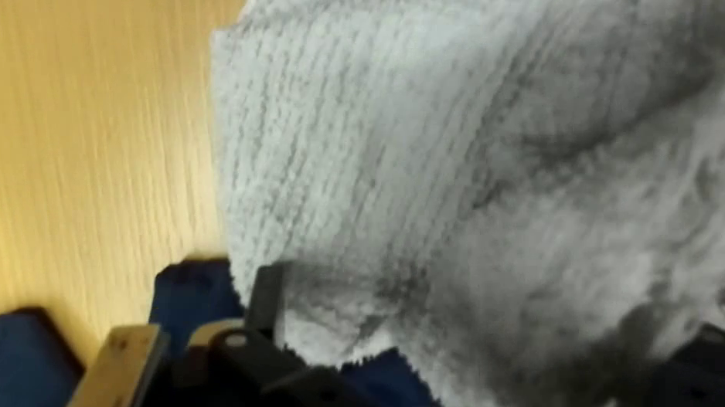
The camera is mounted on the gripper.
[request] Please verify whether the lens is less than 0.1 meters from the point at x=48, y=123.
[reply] no
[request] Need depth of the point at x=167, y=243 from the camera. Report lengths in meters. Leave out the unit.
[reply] 0.236
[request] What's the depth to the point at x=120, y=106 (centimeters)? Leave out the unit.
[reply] 22.9
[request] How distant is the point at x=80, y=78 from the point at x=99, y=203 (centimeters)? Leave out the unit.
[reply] 5.2
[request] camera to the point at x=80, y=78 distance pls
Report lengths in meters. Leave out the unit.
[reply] 0.230
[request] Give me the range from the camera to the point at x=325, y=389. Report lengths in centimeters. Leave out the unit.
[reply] 9.4
